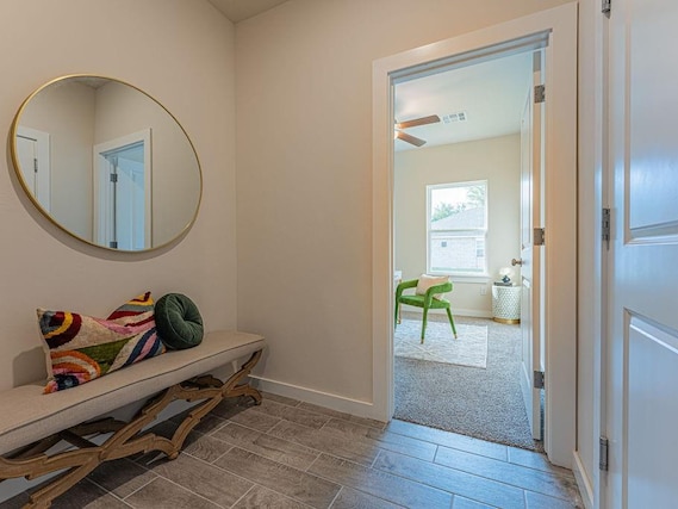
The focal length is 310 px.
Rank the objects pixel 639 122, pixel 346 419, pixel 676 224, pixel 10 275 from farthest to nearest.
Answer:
pixel 346 419 → pixel 10 275 → pixel 639 122 → pixel 676 224

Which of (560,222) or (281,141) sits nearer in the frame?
(560,222)

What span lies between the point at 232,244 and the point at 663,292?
2.20 meters

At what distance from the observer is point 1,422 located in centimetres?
95

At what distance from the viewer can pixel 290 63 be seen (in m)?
2.06

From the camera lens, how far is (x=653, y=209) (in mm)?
745

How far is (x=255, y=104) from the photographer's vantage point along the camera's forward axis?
2192 millimetres

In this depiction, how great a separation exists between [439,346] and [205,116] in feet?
9.74

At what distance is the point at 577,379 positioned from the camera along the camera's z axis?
1391mm

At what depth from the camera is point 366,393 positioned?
185 cm

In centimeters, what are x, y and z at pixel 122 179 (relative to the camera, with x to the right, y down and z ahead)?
(-117, -40, 163)

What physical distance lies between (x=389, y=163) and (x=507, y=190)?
138 inches

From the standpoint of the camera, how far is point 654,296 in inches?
28.7

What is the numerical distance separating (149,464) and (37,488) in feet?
1.39

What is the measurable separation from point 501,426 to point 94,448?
1.96 metres

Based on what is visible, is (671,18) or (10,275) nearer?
(671,18)

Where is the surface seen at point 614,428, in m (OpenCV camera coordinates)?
(0.84, 0.53, 0.95)

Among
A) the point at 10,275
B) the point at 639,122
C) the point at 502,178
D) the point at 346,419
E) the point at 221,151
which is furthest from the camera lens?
the point at 502,178

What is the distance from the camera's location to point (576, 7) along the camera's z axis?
1369 millimetres

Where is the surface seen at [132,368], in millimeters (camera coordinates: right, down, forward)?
(-937, 519, 1373)

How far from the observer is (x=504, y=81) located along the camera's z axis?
291cm

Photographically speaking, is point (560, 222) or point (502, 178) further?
point (502, 178)

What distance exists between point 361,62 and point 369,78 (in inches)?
4.8
